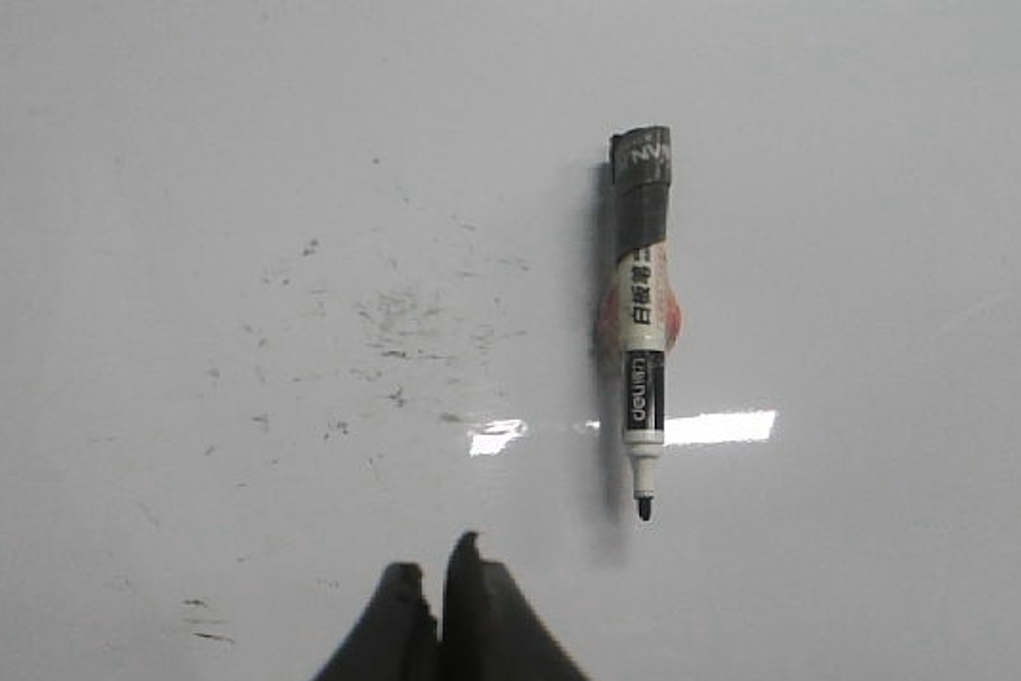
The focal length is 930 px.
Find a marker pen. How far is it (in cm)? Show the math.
Pixel: (636, 151)
Opposite edges: (639, 128), (644, 519)
Span in pixels = √((644 − 639)² + (519 − 128)²) = 391 px
Real span ≈ 13.6 cm
Depth = focal length × real span / span in pixels = 930 × 13.6 / 391 = 32.3 cm
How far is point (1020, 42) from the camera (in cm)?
36.1
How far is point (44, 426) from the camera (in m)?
0.34
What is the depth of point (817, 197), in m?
0.35
